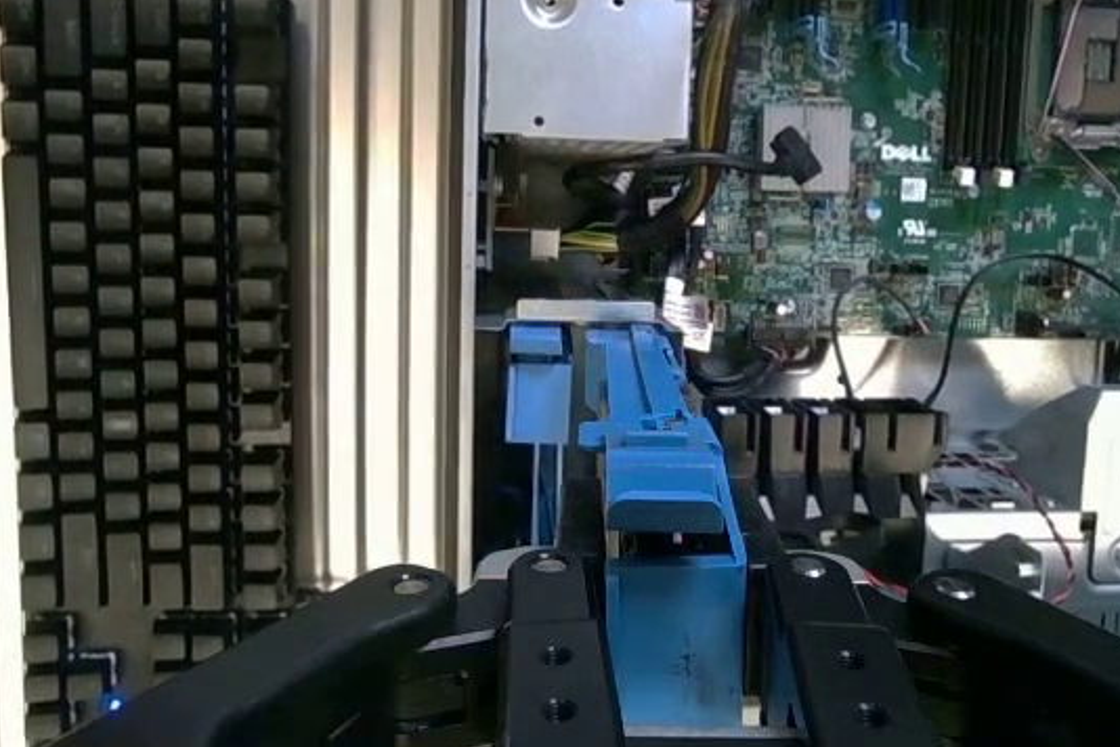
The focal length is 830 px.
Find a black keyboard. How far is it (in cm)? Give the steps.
Position in the image: (145, 97)
Edge pixels: (12, 367), (287, 366)
Size in the image = √((287 - 12)² + (367 - 366)²) = 275 px
Actual size ≈ 12.3 cm
Depth = focal length × actual size / size in the image = 830 × 12.3 / 275 = 37.1 cm
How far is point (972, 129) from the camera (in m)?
0.414
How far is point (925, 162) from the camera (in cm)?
41.8
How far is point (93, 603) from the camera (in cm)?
38.8
